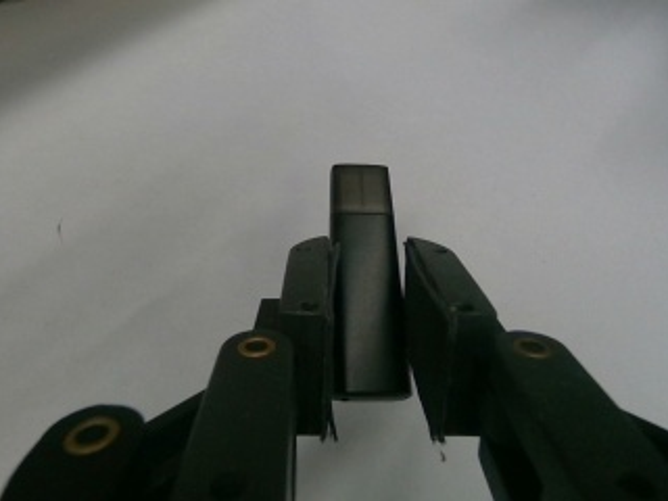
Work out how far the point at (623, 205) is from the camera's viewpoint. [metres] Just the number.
0.184

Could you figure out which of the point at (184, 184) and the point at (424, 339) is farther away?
point at (184, 184)

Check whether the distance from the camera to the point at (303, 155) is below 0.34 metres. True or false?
true

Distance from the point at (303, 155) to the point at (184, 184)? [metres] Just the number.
0.046

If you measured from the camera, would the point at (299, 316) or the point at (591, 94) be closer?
point at (299, 316)

